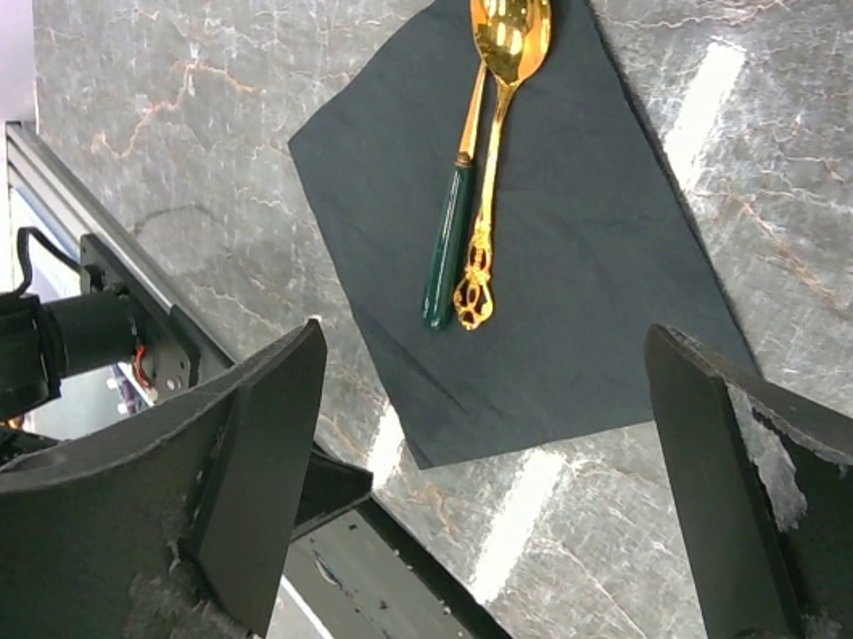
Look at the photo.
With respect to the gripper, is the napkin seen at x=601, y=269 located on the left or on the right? Right.
